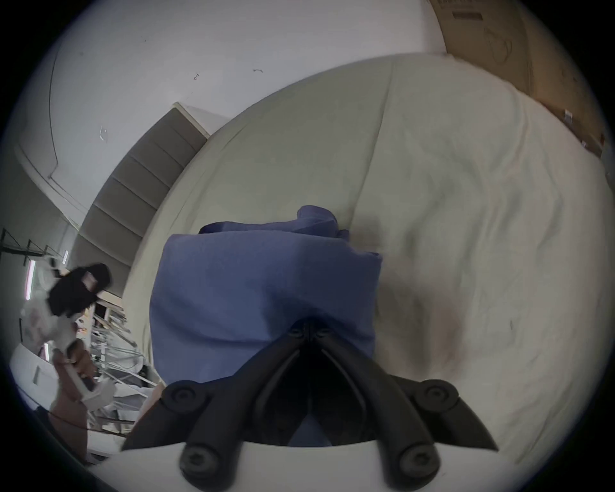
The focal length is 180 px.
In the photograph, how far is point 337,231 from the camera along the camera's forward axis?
0.470ft

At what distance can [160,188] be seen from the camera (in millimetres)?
752

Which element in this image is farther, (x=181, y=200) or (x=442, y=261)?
(x=181, y=200)

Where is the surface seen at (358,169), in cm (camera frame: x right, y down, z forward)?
(5.2, -7.8, 16.9)

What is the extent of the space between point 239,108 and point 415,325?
1.253 m

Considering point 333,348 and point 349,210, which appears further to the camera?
point 349,210

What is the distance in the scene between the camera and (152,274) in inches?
13.24

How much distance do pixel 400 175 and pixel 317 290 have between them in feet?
0.418

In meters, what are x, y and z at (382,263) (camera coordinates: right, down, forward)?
(0.052, 0.012, 0.119)

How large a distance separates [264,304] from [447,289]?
0.116 m

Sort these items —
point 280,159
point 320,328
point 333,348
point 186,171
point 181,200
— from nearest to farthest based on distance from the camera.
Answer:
point 333,348
point 320,328
point 280,159
point 181,200
point 186,171

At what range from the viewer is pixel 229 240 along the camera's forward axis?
0.120 m

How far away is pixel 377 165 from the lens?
0.528 feet

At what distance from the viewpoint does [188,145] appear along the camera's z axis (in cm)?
87.6

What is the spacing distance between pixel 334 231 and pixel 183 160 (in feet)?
3.857

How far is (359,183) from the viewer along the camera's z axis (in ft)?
0.528

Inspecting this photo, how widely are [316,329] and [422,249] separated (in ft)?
0.287

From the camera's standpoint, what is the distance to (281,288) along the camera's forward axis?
10.0 centimetres

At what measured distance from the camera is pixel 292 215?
0.595 feet

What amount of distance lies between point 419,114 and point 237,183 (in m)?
0.302

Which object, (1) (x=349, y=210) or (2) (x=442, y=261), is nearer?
(2) (x=442, y=261)

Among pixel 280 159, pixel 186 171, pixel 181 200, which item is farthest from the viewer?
pixel 186 171

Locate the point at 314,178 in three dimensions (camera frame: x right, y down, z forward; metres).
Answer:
(0.008, -0.076, 0.194)
